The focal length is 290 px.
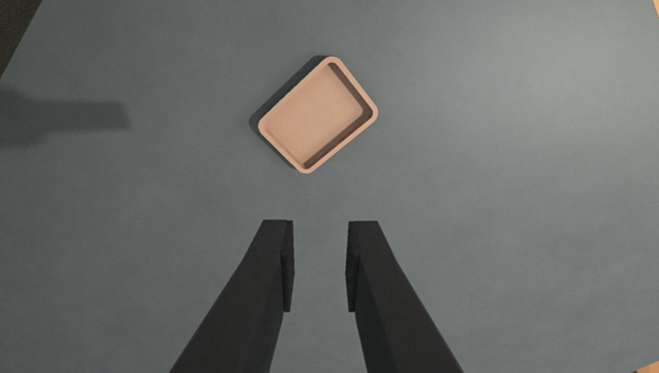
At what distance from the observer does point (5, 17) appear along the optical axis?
0.588 meters

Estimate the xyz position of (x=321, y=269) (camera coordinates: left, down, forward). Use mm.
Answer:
(11, 107, 377)

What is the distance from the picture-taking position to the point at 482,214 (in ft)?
1.131

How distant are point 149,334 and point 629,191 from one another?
2.132 ft

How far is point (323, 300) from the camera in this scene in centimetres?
40.2

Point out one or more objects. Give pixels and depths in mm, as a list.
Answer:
- tray [319,116]: 283 mm

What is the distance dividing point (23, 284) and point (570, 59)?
0.670 m

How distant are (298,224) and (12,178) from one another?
30.4cm

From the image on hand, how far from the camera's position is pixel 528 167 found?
12.54 inches

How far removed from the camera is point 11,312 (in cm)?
39.6

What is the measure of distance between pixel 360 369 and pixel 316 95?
0.441 m

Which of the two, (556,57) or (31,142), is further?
(31,142)

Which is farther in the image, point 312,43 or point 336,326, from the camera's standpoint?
point 336,326

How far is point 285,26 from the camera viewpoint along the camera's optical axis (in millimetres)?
251

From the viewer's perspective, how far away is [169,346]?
0.437 m

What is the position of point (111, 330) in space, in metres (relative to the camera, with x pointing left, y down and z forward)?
(0.313, 0.207, 0.418)

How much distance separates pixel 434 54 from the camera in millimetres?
264

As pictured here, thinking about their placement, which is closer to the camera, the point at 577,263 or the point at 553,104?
the point at 553,104
